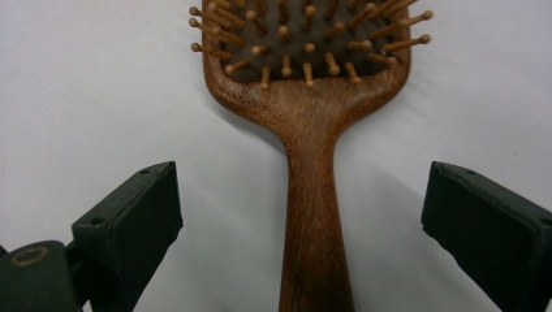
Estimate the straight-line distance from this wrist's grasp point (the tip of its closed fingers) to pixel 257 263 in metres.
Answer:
0.04

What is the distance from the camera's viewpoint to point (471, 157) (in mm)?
119

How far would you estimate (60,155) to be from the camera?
127mm

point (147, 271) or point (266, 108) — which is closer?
point (147, 271)

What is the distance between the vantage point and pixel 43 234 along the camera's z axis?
123mm

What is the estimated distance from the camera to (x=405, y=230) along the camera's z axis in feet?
0.38

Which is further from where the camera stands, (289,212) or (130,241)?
(289,212)

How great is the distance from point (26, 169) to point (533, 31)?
23.3 centimetres

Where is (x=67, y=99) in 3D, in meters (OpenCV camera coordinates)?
(-0.097, -0.026, 0.130)

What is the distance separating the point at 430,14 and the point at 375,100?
0.03 m

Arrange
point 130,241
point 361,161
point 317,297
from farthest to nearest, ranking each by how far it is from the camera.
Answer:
point 361,161
point 317,297
point 130,241

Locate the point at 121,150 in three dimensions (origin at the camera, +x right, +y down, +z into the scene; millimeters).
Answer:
(-69, -2, 126)

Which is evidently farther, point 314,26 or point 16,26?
point 16,26

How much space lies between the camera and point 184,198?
0.400ft

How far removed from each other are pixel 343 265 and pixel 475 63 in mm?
105

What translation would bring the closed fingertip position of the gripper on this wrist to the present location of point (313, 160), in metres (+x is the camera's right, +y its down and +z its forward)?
(0.005, -0.005, -0.005)

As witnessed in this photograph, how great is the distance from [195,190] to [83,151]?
0.180 feet

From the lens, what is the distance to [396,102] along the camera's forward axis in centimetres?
12.3

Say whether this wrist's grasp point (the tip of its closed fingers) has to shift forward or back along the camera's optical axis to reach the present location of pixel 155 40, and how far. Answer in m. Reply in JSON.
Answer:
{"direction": "forward", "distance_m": 0.019}

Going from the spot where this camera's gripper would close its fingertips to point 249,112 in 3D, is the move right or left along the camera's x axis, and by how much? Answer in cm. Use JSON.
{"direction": "left", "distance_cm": 1.9}

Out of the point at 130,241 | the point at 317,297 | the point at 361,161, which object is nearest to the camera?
the point at 130,241

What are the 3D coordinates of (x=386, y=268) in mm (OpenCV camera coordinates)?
(45, 46, 115)

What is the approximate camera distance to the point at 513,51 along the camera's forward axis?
123 mm

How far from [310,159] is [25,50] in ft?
0.48

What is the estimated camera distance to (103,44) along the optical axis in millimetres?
133

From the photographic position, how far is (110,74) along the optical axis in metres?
0.13

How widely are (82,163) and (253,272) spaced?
90 millimetres
